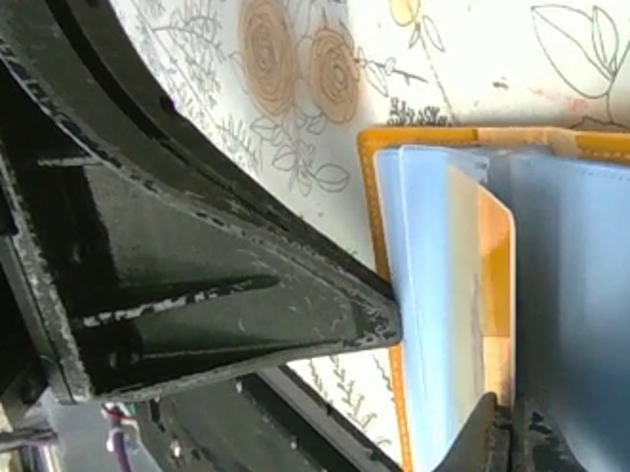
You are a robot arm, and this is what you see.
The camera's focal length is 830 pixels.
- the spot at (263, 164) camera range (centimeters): 29.4
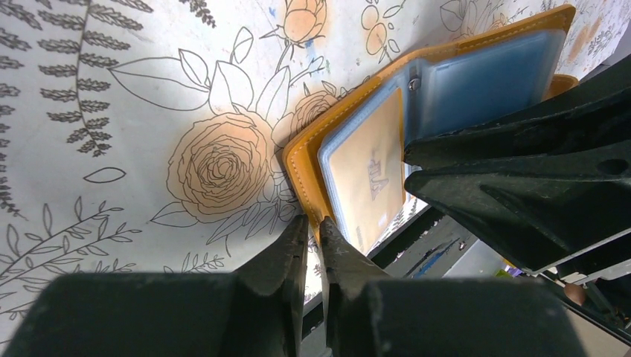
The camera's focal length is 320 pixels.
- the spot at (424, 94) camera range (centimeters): 15.3
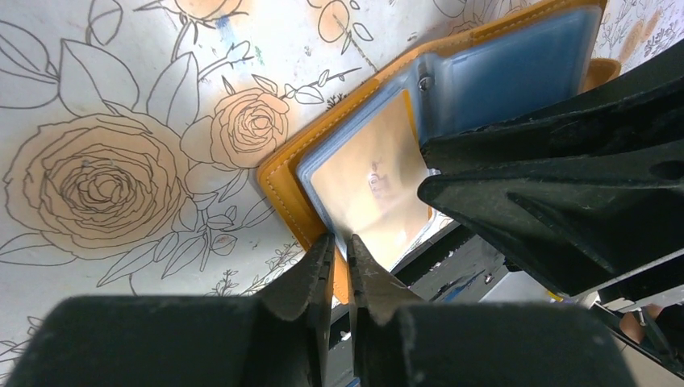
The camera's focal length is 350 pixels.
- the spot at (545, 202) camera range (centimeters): 12.8
